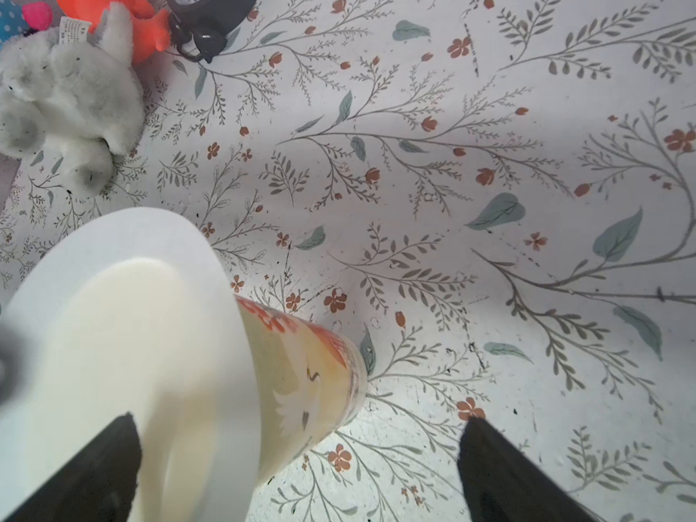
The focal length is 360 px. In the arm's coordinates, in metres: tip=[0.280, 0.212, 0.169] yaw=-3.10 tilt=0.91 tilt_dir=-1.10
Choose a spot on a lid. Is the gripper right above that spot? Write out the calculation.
Lid: pixel (119, 331)
Spot straight below the gripper: (420, 403)
Error right in the picture ≈ -0.067 m
Error up in the picture ≈ 0.028 m
Picture right, in the arm's axes = (cos(yaw), sin(yaw)) = (cos(-3.10), sin(-3.10)) = (-0.999, -0.042)
Picture up, in the arm's axes = (-sin(yaw), cos(yaw)) = (0.042, -0.999)
Move = error right · picture right + error up · picture up = -0.067 · (-0.999, -0.042) + 0.028 · (0.042, -0.999) = (0.068, -0.025) m
Goal = tip + move = (0.280, 0.212) + (0.068, -0.025) = (0.348, 0.187) m
Distance to move = √(0.068² + (-0.025)²) = 0.072 m
Lined up (within 0.02 m)? 0.072 ≥ 0.02, so no
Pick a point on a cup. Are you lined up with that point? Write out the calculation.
Cup: pixel (309, 365)
Spot straight below the gripper: (420, 403)
Error right in the picture ≈ -0.025 m
Error up in the picture ≈ 0.019 m
Picture right, in the arm's axes = (cos(yaw), sin(yaw)) = (cos(-3.10), sin(-3.10)) = (-0.999, -0.042)
Picture up, in the arm's axes = (-sin(yaw), cos(yaw)) = (0.042, -0.999)
Move = error right · picture right + error up · picture up = -0.025 · (-0.999, -0.042) + 0.019 · (0.042, -0.999) = (0.026, -0.018) m
Goal = tip + move = (0.280, 0.212) + (0.026, -0.018) = (0.306, 0.194) m
Distance to move = √(0.026² + (-0.018)²) = 0.032 m
Lined up (within 0.02 m)? 0.032 ≥ 0.02, so no
